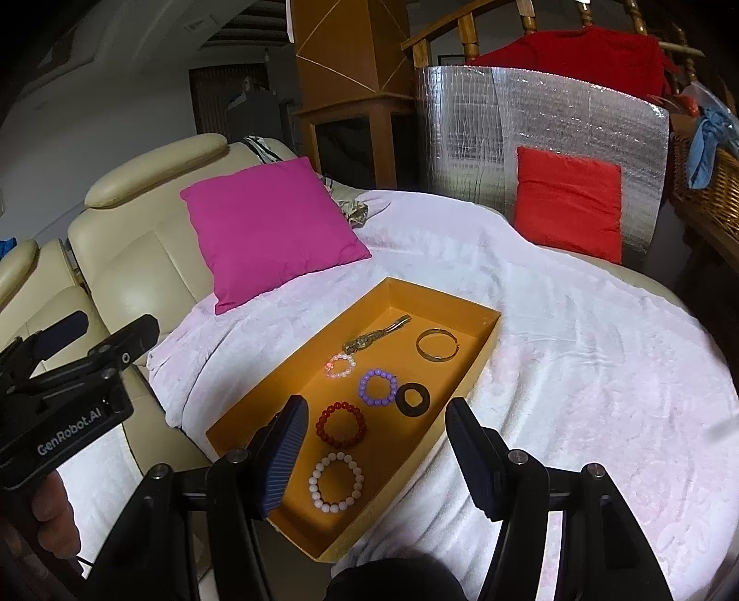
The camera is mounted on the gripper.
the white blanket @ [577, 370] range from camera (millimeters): 332
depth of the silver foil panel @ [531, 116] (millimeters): 699
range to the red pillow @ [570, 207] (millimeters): 696
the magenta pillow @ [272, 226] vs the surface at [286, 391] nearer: surface at [286, 391]
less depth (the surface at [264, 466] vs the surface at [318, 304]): surface at [264, 466]
